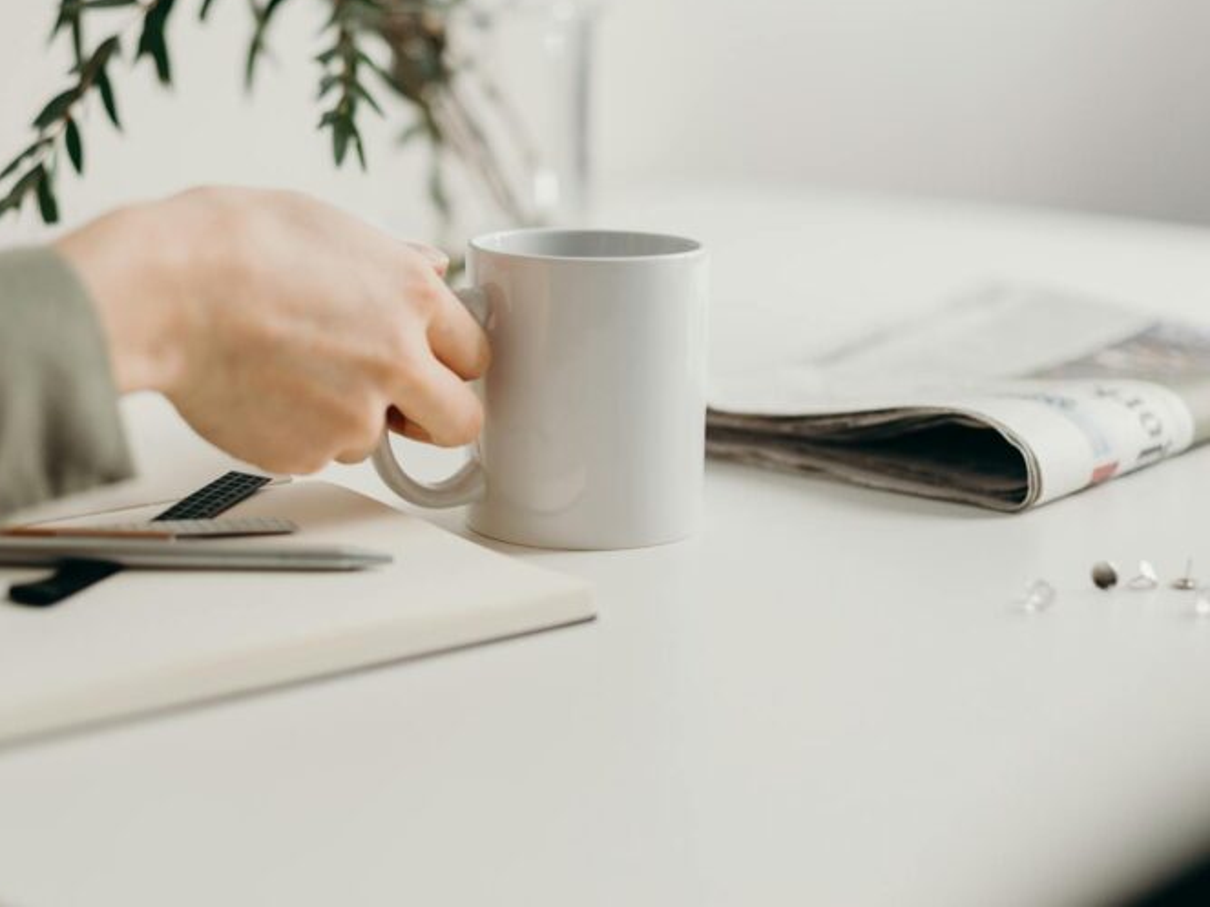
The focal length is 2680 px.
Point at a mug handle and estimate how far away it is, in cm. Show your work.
Position in the image: (464, 475)
Edges: (422, 506), (479, 289)
Apparent size = sqrt((479 - 422)^2 + (506 - 289)^2) = 224 px
Physical size ≈ 7.4 cm
Distance from the camera = focal length * physical size / apparent size = 2680 * 7.4 / 224 = 88.5 cm
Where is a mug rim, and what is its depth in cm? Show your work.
Position in the image: (650, 239)
Edges: (471, 243), (703, 249)
Apparent size = sqrt((703 - 471)^2 + (249 - 243)^2) = 232 px
Physical size ≈ 7.8 cm
Distance from the camera = focal length * physical size / apparent size = 2680 * 7.8 / 232 = 90.1 cm
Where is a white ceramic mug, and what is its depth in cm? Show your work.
Position in the image: (583, 389)
Edges: (553, 546), (615, 232)
Apparent size = sqrt((615 - 553)^2 + (546 - 232)^2) = 320 px
Physical size ≈ 10.3 cm
Distance from the camera = focal length * physical size / apparent size = 2680 * 10.3 / 320 = 86.3 cm
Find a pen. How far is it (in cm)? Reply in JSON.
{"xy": [165, 553], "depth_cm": 79.8}
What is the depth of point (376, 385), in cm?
82.3
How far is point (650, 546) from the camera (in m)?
0.88
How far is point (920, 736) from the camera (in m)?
0.73
